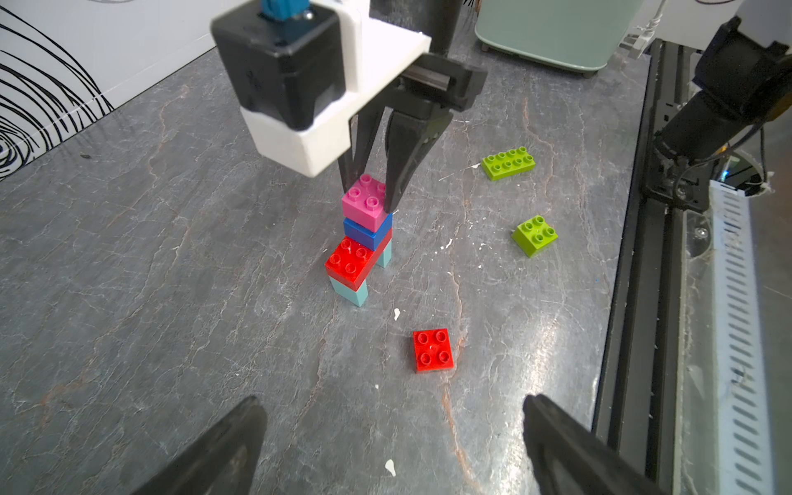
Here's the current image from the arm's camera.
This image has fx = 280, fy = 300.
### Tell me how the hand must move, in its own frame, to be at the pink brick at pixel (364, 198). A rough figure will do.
left by 2 centimetres, up by 2 centimetres and forward by 15 centimetres

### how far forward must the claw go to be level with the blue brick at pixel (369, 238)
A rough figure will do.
15 centimetres

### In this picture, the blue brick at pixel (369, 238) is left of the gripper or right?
left

